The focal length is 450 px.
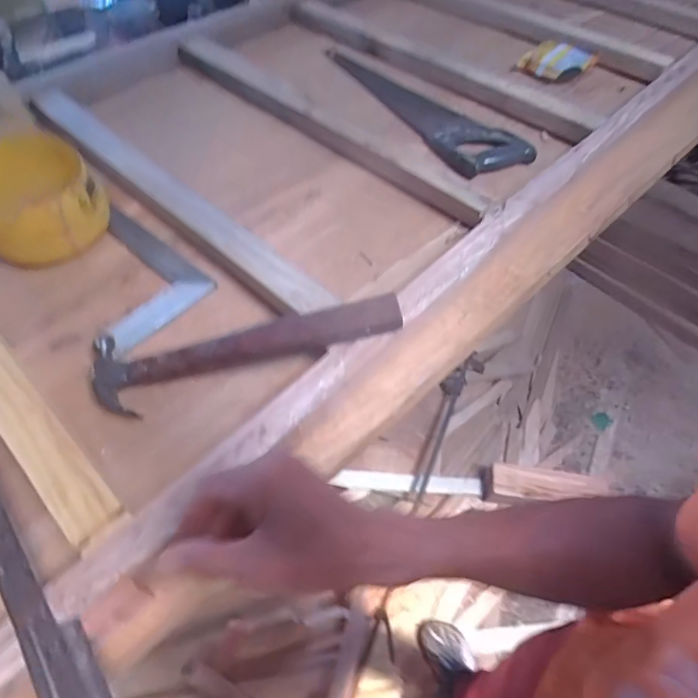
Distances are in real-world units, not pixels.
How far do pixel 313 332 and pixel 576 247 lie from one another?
0.42m

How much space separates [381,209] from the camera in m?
0.67

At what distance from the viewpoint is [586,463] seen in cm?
157.2

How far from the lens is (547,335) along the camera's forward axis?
195.9cm

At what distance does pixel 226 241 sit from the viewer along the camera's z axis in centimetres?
56.8

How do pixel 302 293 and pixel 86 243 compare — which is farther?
pixel 86 243

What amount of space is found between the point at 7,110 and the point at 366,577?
85.7 centimetres

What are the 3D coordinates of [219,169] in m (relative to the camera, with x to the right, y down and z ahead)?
(-0.209, -0.290, 0.725)

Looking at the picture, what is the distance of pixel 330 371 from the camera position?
44.9 centimetres

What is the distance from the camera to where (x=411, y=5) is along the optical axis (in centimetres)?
123.6

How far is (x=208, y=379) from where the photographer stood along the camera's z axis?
1.621ft

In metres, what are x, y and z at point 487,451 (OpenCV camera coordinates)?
(0.482, 0.356, 1.556)

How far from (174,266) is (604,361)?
1797mm

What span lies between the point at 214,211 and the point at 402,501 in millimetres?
1092

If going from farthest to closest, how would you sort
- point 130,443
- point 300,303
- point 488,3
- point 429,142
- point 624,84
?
1. point 488,3
2. point 624,84
3. point 429,142
4. point 300,303
5. point 130,443

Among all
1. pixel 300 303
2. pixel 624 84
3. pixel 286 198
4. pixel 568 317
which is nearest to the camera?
pixel 300 303

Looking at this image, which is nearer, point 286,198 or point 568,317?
point 286,198

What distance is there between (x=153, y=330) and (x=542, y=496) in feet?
4.25

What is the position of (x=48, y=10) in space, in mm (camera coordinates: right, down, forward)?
(-1253, -1410, 1867)

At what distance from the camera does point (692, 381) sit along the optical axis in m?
1.78

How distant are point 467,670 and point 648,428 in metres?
1.09

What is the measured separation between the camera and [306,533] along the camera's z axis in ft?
0.91

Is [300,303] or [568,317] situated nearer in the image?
[300,303]
